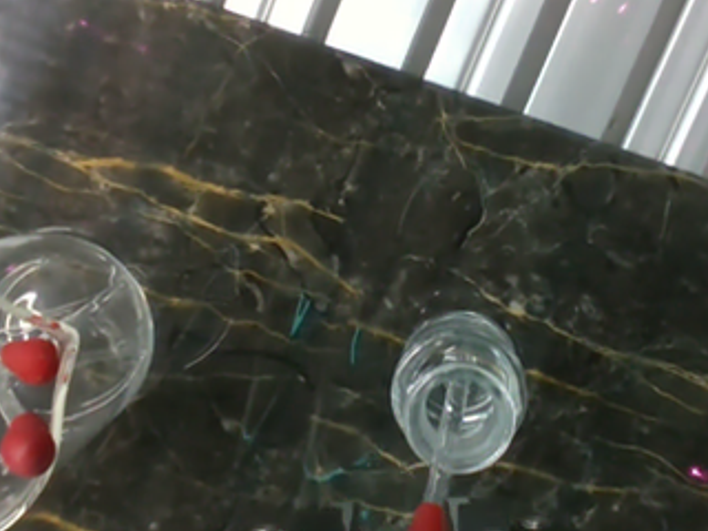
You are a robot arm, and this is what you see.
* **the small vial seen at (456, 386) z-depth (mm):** 327
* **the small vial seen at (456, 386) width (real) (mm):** 43
